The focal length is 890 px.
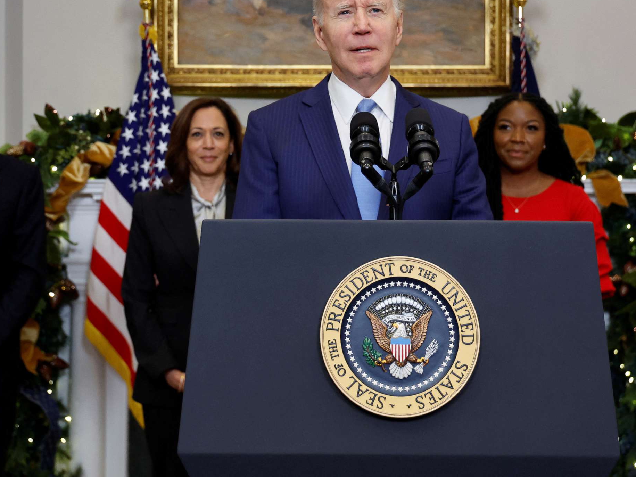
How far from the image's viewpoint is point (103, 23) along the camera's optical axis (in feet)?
14.9

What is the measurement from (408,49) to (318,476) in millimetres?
3645

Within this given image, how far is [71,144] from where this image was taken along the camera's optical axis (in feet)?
13.6

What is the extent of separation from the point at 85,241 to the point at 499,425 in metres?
3.30

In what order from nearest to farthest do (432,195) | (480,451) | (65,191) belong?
(480,451)
(432,195)
(65,191)

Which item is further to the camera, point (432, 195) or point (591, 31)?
point (591, 31)

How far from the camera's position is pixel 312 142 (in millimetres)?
1733

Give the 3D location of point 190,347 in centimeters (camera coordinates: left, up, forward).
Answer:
(18, -16, 128)

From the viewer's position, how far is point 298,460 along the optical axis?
1225mm

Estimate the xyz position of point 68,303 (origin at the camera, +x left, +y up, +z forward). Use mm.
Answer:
(1180, -306, 4174)

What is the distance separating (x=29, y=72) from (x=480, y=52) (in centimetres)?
231

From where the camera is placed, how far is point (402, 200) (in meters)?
1.44

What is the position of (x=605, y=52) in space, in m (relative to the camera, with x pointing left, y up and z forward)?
(-1.50, 0.97, 4.69)

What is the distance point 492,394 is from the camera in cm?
125

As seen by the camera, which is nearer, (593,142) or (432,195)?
(432,195)

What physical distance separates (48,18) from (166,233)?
1.89 m

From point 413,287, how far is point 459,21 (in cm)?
358

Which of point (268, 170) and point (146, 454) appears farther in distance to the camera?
point (146, 454)

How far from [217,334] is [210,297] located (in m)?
0.06

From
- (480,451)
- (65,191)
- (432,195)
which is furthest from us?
(65,191)

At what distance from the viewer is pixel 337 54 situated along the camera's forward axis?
1754 millimetres

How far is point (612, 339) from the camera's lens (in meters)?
4.14

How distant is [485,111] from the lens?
148 inches
